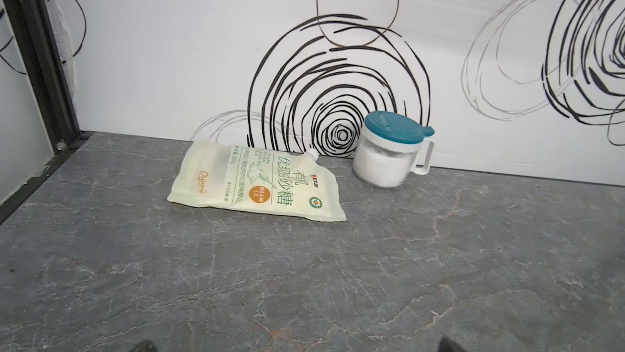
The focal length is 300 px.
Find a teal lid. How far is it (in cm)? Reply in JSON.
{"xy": [388, 125], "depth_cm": 40.9}
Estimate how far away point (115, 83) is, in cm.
45.0
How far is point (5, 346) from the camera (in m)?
0.204
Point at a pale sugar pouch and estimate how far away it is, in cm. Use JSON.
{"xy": [237, 178], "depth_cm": 37.5}
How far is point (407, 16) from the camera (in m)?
0.440
